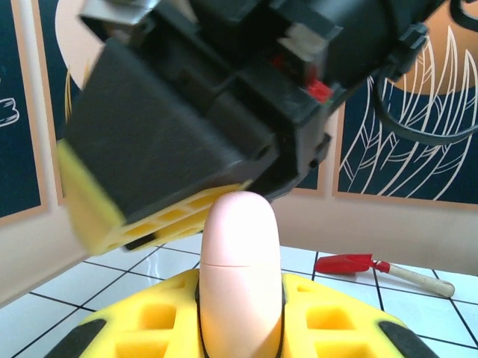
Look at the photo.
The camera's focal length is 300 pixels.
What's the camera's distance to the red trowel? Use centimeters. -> About 50.2 centimeters.
